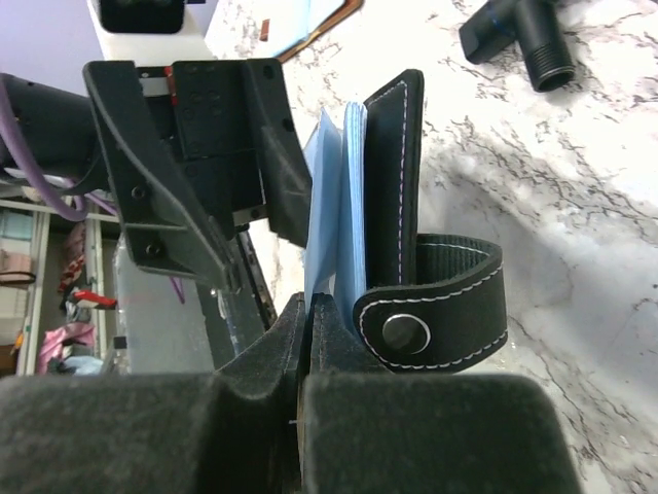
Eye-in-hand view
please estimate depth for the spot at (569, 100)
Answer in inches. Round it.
8 inches
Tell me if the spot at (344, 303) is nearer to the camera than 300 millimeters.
yes
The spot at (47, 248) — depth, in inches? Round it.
103 inches
